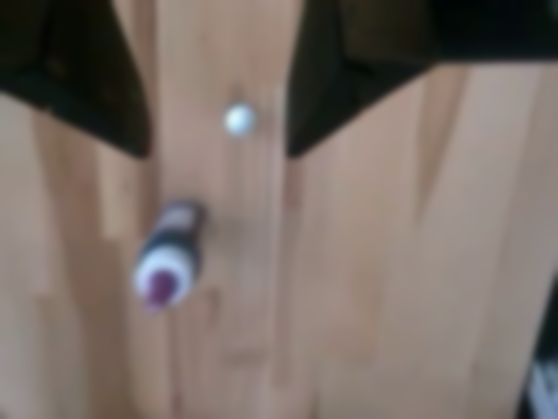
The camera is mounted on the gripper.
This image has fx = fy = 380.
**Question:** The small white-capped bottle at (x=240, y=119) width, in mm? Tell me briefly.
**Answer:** Just about 19 mm.

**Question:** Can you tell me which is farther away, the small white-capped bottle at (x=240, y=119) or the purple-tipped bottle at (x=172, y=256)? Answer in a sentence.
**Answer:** The small white-capped bottle is farther.

